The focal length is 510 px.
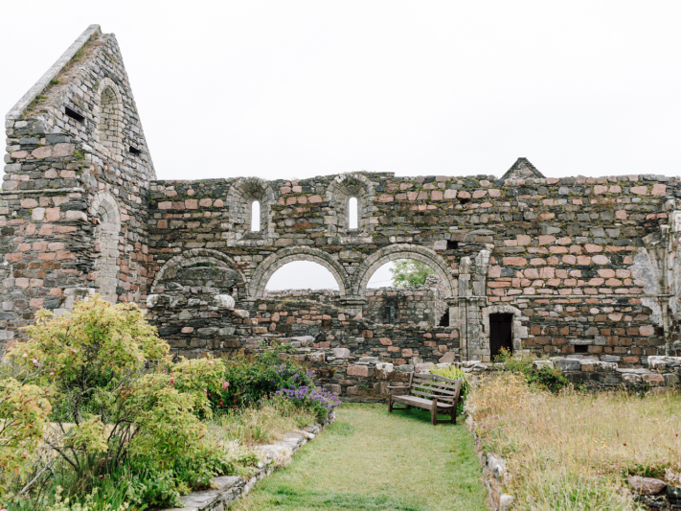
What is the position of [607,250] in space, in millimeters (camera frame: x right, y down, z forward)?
(7770, -139, 14722)

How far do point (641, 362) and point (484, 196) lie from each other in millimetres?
6355

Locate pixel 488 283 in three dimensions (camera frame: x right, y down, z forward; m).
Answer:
(4.32, 0.81, 14.78)

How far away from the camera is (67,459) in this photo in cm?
424

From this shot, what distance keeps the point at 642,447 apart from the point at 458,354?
376 inches

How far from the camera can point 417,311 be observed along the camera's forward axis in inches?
824

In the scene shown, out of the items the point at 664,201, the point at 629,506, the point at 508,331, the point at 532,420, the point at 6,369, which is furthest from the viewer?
the point at 508,331

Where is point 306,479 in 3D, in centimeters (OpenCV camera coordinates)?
(-38, 249, 566)

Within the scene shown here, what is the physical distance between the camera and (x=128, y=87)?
51.8 ft

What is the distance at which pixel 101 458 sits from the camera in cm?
462

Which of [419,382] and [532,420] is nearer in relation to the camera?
[532,420]

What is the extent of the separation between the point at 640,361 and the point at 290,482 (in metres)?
12.3

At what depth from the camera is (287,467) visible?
603 centimetres

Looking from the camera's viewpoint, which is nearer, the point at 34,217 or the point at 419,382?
the point at 419,382

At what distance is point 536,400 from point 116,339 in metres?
5.70

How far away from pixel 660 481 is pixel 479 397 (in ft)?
13.5

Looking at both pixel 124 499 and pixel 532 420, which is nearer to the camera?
pixel 124 499

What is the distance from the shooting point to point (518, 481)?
4331 mm

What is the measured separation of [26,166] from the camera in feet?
39.0

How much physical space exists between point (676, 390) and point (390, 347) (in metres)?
6.71

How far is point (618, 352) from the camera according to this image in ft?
46.6

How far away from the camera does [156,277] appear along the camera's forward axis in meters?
15.7

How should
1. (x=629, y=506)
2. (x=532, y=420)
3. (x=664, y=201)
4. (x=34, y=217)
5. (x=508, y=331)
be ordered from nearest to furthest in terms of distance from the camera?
(x=629, y=506)
(x=532, y=420)
(x=34, y=217)
(x=664, y=201)
(x=508, y=331)
